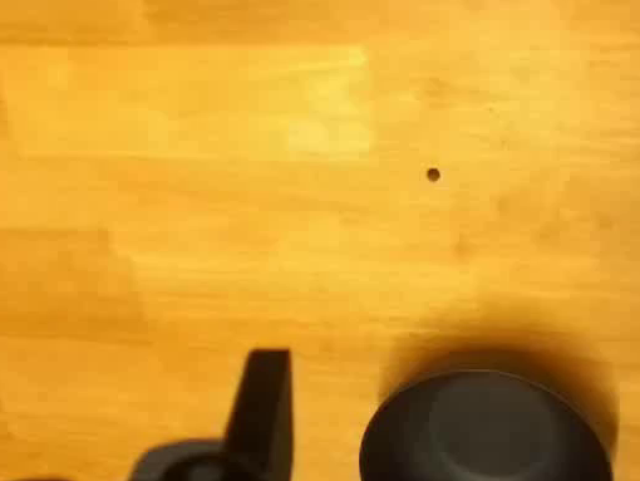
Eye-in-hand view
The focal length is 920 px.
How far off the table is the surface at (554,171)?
0.000 metres
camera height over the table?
0.567 metres
